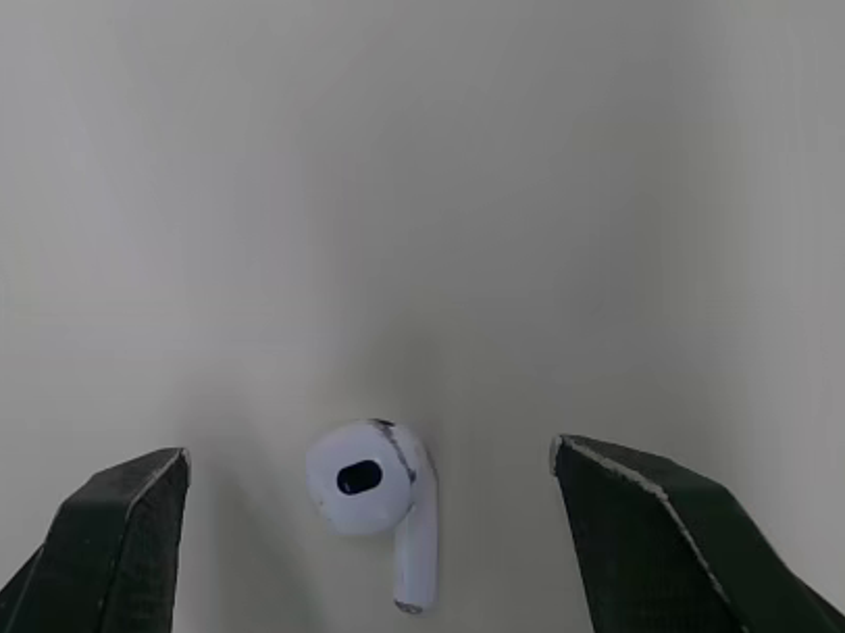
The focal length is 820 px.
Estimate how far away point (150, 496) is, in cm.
8.5
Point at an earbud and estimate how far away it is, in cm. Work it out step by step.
Pixel: (369, 469)
Opposite edges: (339, 428), (436, 574)
Apparent size = √((436 − 339)² + (574 − 428)²) = 175 px
Actual size ≈ 2.6 cm
Depth = focal length × actual size / apparent size = 820 × 2.6 / 175 = 12.2 cm
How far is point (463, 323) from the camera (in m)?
0.113
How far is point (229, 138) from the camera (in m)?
0.109
